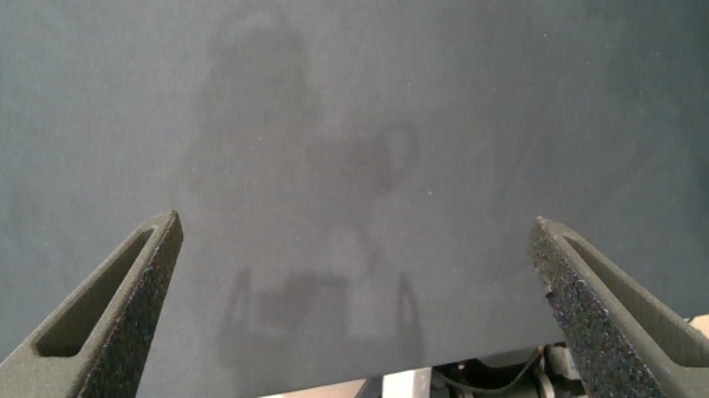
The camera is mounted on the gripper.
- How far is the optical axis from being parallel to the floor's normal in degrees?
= 10
